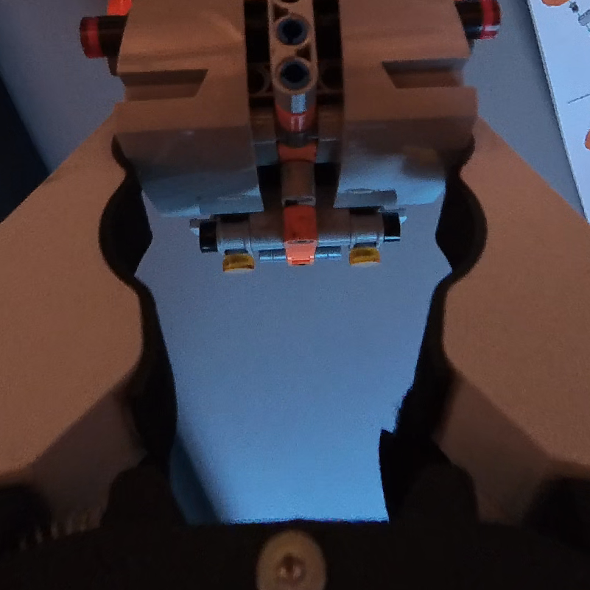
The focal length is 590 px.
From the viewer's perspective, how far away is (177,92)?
0.10 meters

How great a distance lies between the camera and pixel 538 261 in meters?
0.09

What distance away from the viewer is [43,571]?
57 millimetres

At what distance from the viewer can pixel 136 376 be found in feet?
0.25

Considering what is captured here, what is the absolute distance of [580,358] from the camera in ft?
0.25

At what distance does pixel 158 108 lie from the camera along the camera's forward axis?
99 millimetres

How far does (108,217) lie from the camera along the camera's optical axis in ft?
0.32

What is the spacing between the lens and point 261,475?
1.079ft

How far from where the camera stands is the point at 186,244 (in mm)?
271

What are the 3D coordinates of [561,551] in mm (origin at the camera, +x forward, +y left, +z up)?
(58, -23, -21)
